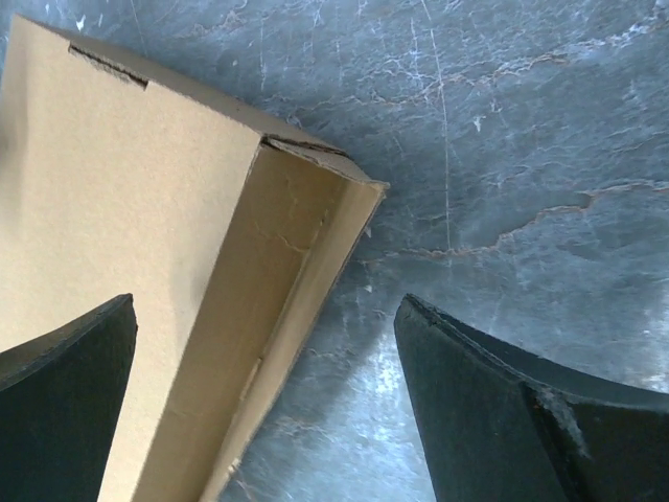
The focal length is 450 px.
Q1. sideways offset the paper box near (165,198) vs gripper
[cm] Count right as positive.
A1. -3.8

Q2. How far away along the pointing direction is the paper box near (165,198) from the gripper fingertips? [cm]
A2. 4.2

